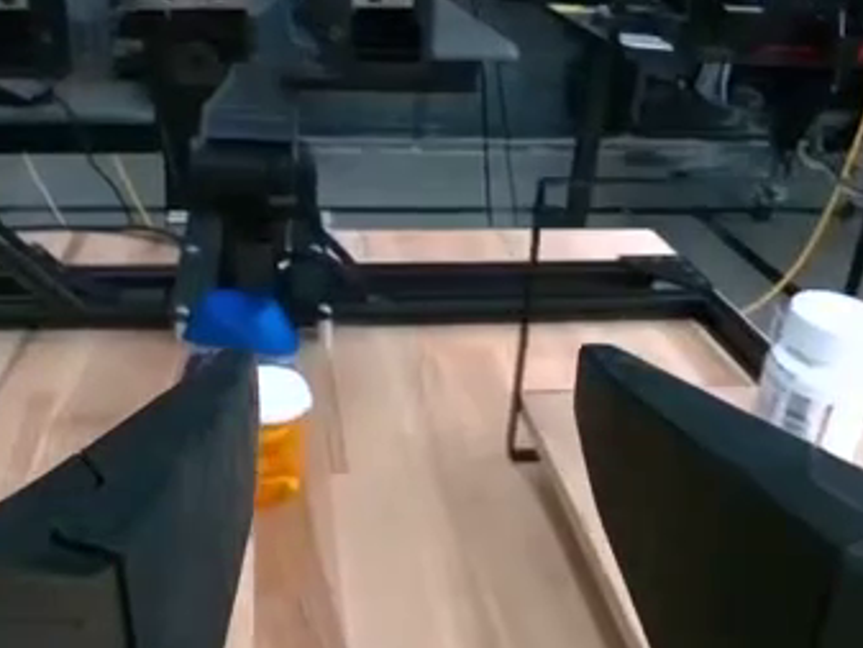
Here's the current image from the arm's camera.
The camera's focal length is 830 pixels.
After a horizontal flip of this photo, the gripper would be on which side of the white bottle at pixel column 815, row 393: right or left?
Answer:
right
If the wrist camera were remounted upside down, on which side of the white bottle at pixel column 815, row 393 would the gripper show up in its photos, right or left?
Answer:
right
